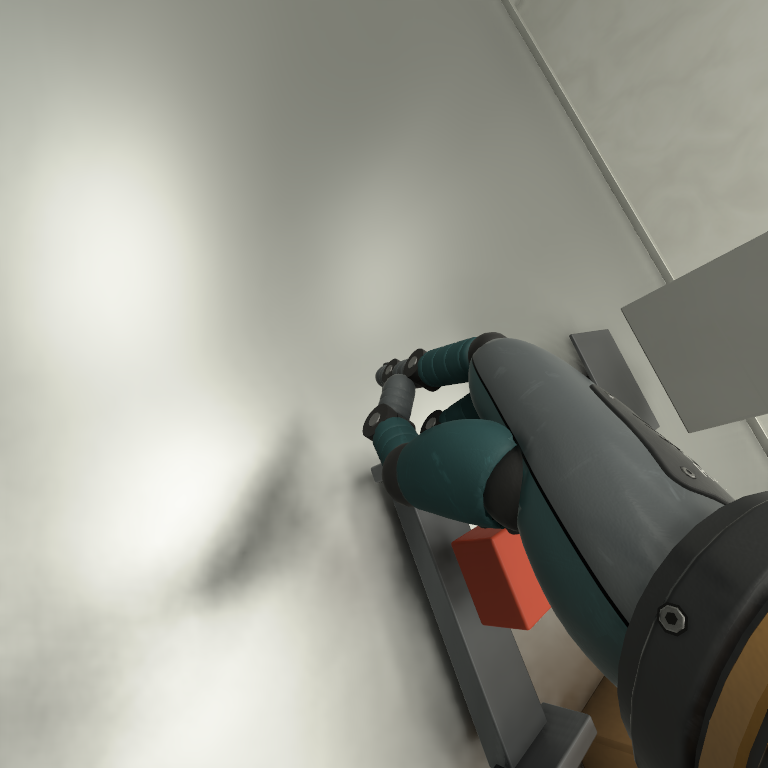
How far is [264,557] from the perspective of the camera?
0.234m

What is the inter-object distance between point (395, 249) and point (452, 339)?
0.388ft

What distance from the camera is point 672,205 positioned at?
3.053 metres

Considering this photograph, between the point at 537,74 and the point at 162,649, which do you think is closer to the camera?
the point at 162,649

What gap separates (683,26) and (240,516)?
4.425 m

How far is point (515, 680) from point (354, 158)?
0.516 meters

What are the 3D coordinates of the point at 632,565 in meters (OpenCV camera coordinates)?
(0.041, 0.030, 0.064)

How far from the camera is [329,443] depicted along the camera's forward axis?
0.289 metres

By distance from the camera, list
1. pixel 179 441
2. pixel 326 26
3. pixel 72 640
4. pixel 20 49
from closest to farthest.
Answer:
1. pixel 72 640
2. pixel 179 441
3. pixel 20 49
4. pixel 326 26

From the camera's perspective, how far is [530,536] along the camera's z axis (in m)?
0.082

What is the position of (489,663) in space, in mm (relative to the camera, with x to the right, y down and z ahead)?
(70, 184, 254)

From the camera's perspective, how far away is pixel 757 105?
2.628 metres

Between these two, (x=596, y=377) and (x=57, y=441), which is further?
(x=596, y=377)

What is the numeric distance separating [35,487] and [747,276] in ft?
2.089

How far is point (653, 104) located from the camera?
10.009 ft

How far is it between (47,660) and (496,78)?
3.868 feet

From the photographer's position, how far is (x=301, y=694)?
0.714 feet

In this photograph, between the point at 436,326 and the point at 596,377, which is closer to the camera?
the point at 436,326

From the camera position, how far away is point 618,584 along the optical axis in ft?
0.210

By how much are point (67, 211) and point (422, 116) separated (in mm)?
532

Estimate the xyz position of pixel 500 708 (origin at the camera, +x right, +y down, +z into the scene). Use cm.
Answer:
(7.4, 20.7, 24.6)

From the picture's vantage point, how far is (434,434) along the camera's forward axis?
4.42 inches

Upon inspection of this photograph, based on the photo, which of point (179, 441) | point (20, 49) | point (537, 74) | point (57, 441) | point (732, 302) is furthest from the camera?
point (537, 74)
